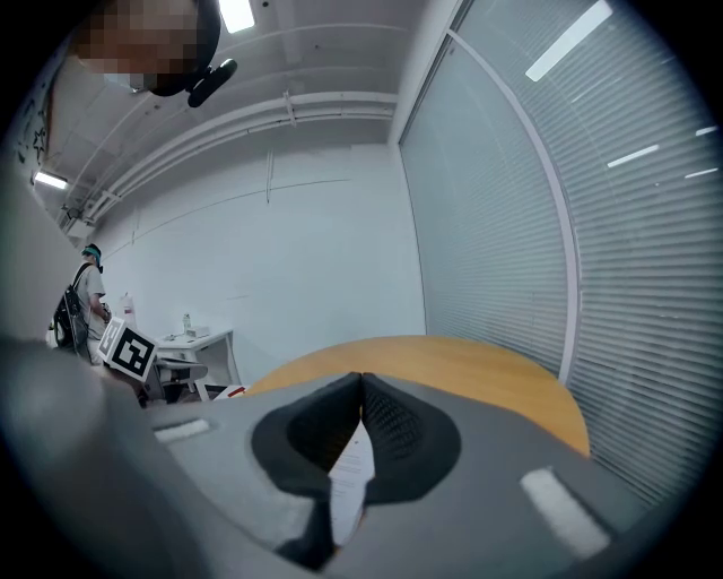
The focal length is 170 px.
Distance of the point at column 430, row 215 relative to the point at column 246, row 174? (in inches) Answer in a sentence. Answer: Between the point at column 246, row 174 and the point at column 430, row 215, the distance is 81.1 inches.
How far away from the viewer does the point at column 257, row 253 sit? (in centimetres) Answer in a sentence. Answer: The point at column 257, row 253 is at a depth of 157.0 centimetres.
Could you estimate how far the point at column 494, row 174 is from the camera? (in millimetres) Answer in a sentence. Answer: Relative to the camera, the point at column 494, row 174 sits at a depth of 554 millimetres.
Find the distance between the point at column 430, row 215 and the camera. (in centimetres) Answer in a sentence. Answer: The z-distance from the camera to the point at column 430, row 215 is 115.4 centimetres.
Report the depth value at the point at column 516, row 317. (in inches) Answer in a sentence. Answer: In this image, the depth of the point at column 516, row 317 is roughly 22.1 inches.
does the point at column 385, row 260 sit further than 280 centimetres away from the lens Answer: No
